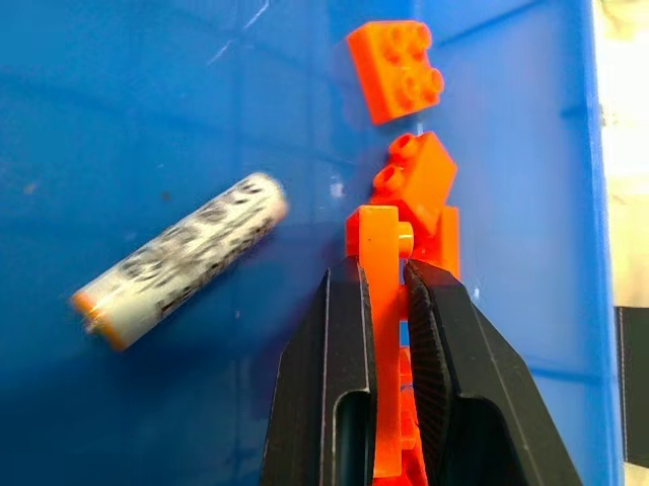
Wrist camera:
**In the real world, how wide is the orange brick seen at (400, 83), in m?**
0.026

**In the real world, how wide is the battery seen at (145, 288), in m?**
0.015

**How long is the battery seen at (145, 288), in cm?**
5.4

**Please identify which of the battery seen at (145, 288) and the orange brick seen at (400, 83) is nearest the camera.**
battery

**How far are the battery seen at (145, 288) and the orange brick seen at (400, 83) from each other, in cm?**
10.3

